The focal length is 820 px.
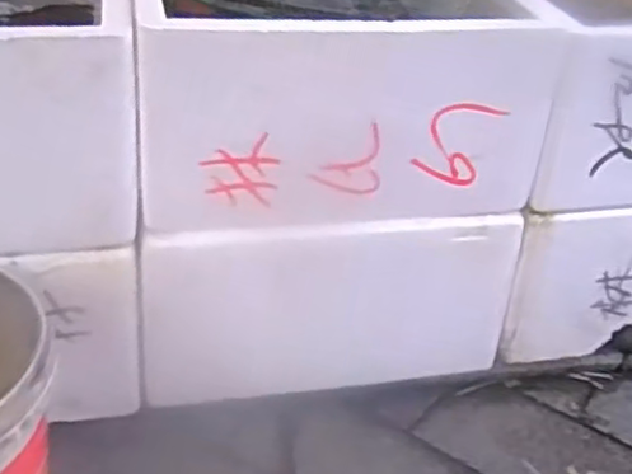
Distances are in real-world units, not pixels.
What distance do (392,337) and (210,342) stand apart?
0.880ft

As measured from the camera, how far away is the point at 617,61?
108.4 cm

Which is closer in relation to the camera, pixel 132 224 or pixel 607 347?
pixel 132 224

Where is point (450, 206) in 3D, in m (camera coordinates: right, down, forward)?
(0.188, -0.045, 1.148)

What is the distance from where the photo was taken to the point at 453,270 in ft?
3.966

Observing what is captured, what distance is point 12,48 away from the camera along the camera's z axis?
2.971ft

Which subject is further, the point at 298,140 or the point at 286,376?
the point at 286,376

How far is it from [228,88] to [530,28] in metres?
0.399

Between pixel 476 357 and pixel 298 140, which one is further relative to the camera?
pixel 476 357

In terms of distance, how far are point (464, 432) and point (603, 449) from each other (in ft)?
0.665

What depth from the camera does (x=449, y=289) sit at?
4.015 feet

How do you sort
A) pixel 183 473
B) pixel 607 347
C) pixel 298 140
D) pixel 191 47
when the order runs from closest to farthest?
pixel 191 47, pixel 298 140, pixel 183 473, pixel 607 347

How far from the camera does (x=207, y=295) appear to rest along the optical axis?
1.185 metres

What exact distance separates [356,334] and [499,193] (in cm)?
29.3

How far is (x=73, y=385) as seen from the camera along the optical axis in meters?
1.184

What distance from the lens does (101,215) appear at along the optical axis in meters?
1.052

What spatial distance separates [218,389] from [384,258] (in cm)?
32.1

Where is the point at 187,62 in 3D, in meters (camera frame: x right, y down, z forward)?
(-0.154, -0.209, 0.959)

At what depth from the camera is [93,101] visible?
0.936 m

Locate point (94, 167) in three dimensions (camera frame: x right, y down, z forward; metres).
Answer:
(-0.273, -0.088, 1.005)

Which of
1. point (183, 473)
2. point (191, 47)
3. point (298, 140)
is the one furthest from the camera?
point (183, 473)

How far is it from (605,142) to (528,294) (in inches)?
10.51

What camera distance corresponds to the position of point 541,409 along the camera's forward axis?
4.301 feet
